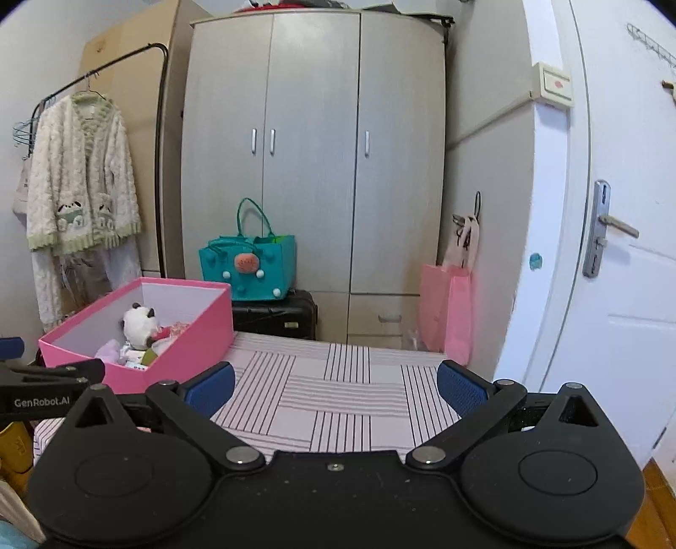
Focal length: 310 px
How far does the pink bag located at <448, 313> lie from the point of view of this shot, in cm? 81.8 centimeters
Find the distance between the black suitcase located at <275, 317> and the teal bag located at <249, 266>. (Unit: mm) 194 millimeters
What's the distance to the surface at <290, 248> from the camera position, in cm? 112.8 centimeters
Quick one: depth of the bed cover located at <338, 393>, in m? 0.446 meters
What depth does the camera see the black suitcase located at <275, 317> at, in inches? 42.0 inches
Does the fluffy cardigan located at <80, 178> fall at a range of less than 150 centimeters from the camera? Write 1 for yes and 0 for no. 1
